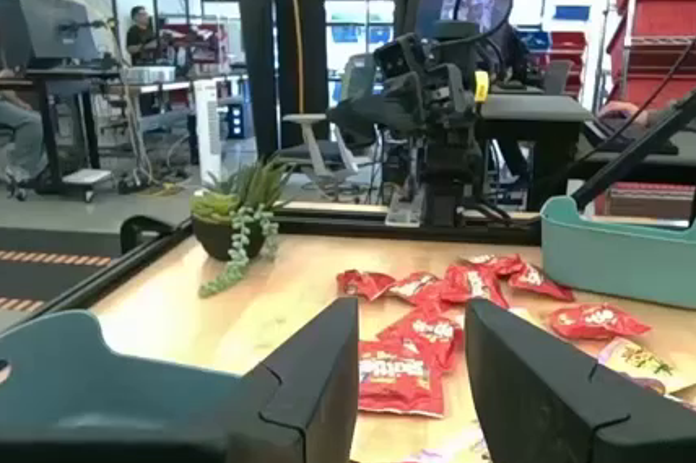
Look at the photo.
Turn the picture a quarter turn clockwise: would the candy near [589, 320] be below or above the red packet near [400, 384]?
below
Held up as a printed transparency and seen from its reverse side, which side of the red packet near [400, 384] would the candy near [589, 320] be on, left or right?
left
